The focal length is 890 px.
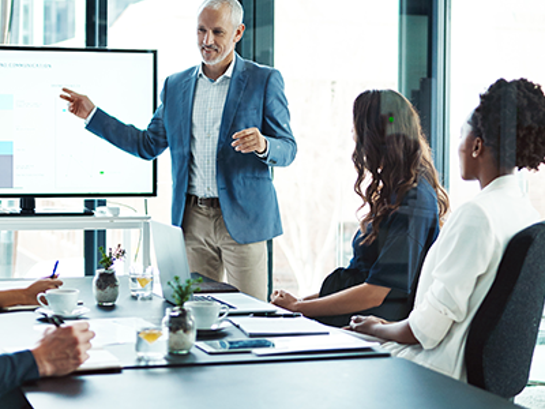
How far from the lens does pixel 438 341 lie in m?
2.39

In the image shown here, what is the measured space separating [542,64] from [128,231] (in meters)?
2.18

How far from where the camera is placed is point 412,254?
9.16ft

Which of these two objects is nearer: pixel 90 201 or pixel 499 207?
pixel 499 207

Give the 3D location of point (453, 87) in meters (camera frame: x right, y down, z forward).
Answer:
(1.01, -0.65, 5.04)

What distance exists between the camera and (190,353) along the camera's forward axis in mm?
1992

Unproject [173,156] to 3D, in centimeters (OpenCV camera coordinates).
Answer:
(-45, -22, 405)

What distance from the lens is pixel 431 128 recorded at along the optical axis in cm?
510

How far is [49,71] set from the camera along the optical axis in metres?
4.18

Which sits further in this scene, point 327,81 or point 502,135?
point 327,81

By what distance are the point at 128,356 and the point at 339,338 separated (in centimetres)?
53

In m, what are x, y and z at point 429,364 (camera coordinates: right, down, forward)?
(0.41, 0.42, 2.40)

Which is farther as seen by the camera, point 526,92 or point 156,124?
point 156,124

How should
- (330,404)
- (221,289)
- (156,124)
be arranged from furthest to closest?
(156,124), (221,289), (330,404)

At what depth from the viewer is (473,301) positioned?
7.64 feet

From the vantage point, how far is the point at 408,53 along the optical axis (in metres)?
5.12

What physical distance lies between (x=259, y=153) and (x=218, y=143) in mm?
323

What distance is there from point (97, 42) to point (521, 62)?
2114 mm

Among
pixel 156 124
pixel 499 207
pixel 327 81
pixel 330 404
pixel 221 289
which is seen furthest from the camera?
pixel 327 81

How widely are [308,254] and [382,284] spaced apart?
7.14 ft

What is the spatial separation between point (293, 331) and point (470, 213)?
54 cm

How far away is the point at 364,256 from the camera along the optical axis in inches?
116

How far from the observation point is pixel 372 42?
5067 millimetres
